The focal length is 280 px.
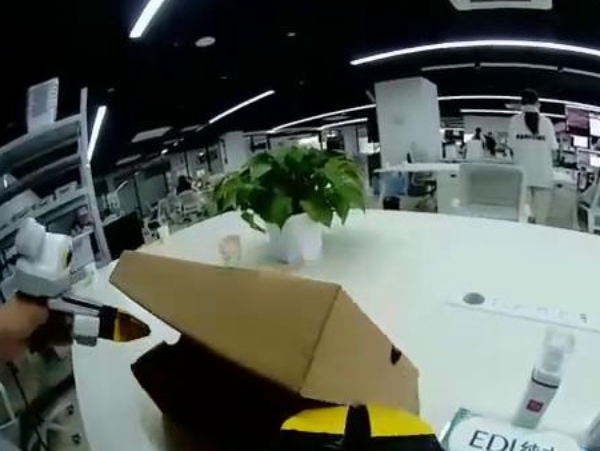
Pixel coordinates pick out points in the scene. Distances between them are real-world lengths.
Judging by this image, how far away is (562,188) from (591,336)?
2.65 metres

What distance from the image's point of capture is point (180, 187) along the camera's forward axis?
5771mm

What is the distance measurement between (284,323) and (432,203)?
4513 mm

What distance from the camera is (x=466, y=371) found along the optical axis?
264mm

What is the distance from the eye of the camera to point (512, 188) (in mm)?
1383

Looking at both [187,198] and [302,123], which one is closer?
[187,198]

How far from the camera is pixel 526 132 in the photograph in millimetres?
1867

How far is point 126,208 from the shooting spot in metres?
5.55

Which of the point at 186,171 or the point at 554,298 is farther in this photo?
the point at 186,171

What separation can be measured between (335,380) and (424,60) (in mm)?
5547

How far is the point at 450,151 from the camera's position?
4.90m

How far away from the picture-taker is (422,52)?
149.63 inches

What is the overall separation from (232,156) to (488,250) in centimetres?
635.1

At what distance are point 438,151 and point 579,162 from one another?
3.05 meters

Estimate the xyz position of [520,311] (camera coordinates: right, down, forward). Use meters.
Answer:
(0.354, 0.130, 0.337)

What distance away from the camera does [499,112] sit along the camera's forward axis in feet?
15.90

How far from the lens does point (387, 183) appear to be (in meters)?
4.22

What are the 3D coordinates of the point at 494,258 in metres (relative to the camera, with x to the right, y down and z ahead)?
(0.449, 0.064, 0.543)

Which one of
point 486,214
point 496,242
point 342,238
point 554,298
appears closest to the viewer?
point 554,298

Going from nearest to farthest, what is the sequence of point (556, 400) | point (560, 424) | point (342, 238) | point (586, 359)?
point (560, 424) → point (556, 400) → point (586, 359) → point (342, 238)

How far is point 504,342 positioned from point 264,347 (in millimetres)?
368

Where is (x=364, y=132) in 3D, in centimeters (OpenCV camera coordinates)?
(128.8, -200.9, 568.6)

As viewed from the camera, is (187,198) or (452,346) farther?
(187,198)
